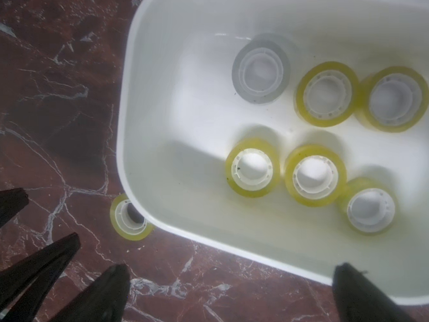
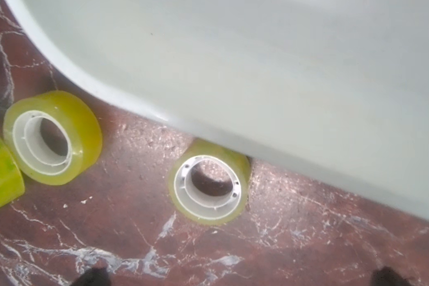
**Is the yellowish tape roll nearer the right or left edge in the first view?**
Right.

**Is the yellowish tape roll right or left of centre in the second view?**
Left.

